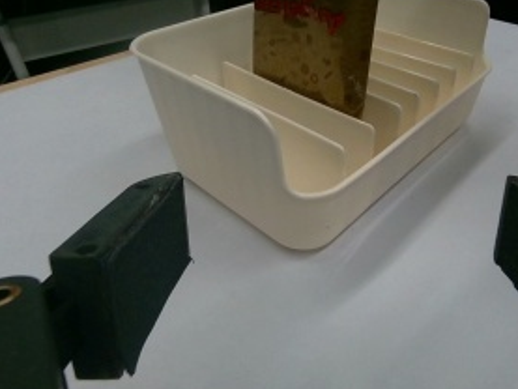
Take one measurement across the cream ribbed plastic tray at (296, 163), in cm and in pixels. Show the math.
Real size ≈ 22.8 cm
Edges: (173, 154), (485, 76)
Apparent size = √((485 − 173)² + (154 − 76)²) = 322 px
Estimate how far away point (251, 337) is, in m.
0.192
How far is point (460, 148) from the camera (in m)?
0.315
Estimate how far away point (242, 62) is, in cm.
30.0
